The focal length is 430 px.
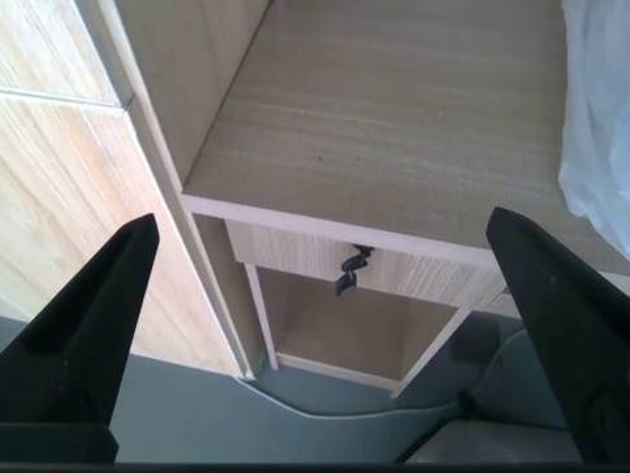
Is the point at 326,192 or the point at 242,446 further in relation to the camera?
the point at 242,446

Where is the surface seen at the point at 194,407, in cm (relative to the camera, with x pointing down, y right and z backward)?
(40.7, -28.5, -98.1)

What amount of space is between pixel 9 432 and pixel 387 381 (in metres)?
0.924

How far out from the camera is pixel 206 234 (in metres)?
0.478

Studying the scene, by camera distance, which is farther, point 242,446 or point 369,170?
point 242,446

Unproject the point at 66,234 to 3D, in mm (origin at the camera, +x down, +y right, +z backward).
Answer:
(-2, -298, -486)

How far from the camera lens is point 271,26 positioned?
53.9 centimetres

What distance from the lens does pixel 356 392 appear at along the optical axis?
3.317ft

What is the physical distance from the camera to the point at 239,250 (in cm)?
49.9

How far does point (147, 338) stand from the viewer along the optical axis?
0.818 metres

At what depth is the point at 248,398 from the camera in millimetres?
996

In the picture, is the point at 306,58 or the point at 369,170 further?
the point at 306,58

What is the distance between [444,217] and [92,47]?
30.5 centimetres

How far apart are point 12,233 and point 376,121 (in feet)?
1.533

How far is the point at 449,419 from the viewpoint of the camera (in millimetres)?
983

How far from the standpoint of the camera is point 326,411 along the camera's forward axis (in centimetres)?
98.7

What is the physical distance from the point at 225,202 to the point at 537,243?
1.039 ft

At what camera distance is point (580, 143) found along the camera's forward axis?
1.289 feet

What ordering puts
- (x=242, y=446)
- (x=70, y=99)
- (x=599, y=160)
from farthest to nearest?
(x=242, y=446) > (x=599, y=160) > (x=70, y=99)

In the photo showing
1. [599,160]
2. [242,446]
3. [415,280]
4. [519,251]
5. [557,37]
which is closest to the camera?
[519,251]

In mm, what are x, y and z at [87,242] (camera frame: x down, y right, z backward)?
(7, -275, -492)

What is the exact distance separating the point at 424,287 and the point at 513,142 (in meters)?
0.174

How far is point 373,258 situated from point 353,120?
0.146m
